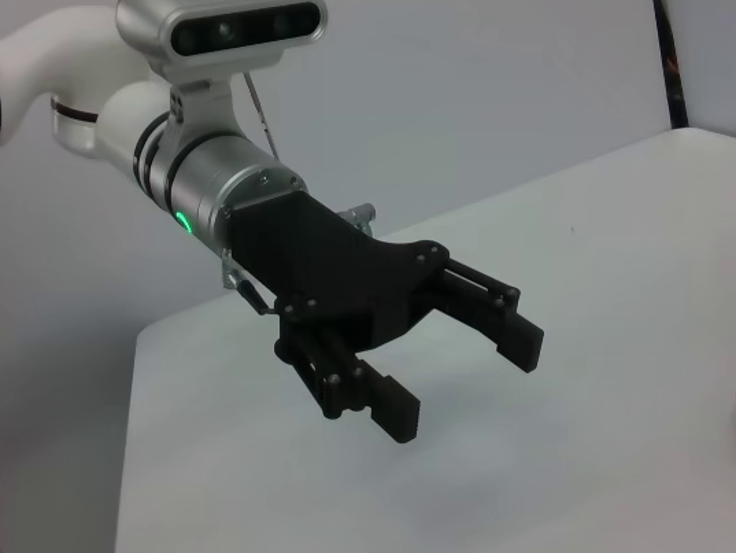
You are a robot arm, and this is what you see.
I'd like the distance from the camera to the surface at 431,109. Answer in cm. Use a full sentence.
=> The surface at 431,109 appears at a camera distance of 81.6 cm.
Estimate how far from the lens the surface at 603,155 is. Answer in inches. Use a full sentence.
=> The z-distance from the camera to the surface at 603,155 is 34.6 in.
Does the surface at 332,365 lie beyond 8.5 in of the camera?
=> yes
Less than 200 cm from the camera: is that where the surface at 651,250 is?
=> yes
